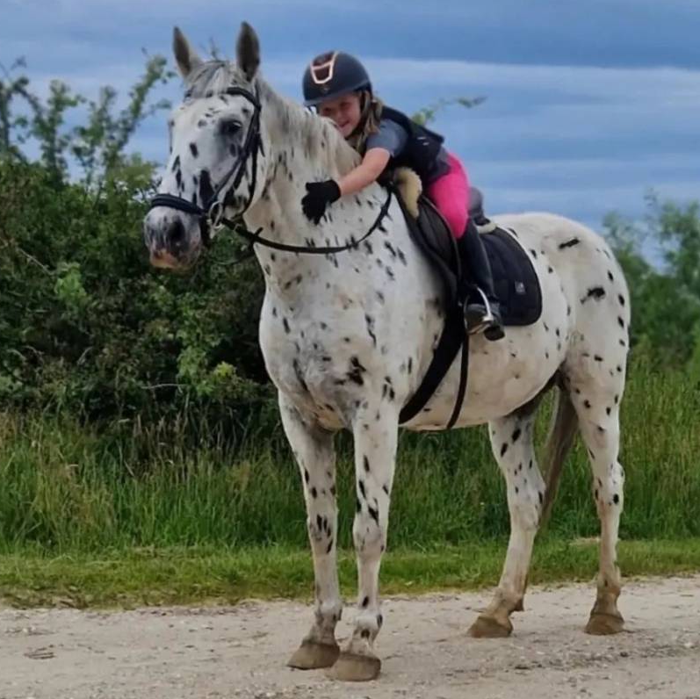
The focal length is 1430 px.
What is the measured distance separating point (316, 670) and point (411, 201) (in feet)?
7.62

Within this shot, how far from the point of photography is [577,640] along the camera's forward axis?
25.6 feet

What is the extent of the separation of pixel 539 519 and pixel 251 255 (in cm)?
370

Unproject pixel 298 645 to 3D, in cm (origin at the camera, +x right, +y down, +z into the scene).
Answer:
(-27, 156, 753)

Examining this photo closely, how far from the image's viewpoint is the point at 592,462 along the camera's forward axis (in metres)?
8.30

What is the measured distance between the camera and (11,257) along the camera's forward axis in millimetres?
12730

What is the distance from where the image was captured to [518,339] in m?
7.47

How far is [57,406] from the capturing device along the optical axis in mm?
12019

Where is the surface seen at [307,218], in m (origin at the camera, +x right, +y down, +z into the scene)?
(-0.19, -0.61, 6.59)

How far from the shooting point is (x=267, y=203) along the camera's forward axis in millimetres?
6600

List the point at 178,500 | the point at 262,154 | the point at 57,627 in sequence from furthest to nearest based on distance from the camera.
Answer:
1. the point at 178,500
2. the point at 57,627
3. the point at 262,154

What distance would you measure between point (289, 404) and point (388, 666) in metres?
1.39

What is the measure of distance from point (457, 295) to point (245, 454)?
4.99m

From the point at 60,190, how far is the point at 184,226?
27.5ft

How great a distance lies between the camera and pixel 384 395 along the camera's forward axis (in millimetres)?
6626

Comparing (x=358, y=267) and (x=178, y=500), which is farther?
(x=178, y=500)

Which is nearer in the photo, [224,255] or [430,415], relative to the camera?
[430,415]

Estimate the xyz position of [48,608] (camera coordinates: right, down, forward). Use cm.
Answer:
(-175, 151, 836)

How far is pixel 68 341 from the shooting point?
12568 millimetres

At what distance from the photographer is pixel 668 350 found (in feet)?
101

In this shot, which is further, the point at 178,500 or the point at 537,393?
the point at 178,500

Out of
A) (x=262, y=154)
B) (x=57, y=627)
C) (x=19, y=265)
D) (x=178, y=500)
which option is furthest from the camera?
(x=19, y=265)

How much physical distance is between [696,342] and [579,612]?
25.3m
